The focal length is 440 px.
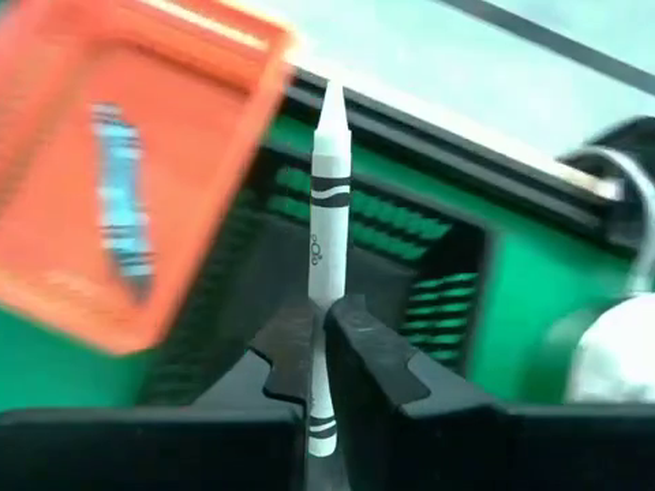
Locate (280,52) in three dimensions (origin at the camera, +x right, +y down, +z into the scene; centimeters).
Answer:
(-2.1, -8.3, 18.9)

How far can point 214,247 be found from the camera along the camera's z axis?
0.177 metres

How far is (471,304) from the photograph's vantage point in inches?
7.36

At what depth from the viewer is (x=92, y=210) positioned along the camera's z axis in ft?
0.685

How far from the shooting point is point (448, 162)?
0.235m

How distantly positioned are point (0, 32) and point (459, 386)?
213 millimetres

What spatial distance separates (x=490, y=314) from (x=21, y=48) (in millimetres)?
251

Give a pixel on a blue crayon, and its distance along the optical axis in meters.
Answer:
(120, 184), 0.208 meters

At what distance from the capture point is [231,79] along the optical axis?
22.9 centimetres

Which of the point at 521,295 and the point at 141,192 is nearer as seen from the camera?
the point at 141,192

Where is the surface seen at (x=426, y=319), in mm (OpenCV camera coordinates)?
(45, 34, 211)

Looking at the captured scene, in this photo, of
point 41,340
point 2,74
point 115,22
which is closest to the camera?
point 2,74

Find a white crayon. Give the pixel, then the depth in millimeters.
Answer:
[324,205], 99 millimeters

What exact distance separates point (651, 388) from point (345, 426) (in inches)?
7.26

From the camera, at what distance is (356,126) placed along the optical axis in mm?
231

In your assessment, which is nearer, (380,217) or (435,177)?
(380,217)

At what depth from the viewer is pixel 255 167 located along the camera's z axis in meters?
0.190

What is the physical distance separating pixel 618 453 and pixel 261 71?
0.215m

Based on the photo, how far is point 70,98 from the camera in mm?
210
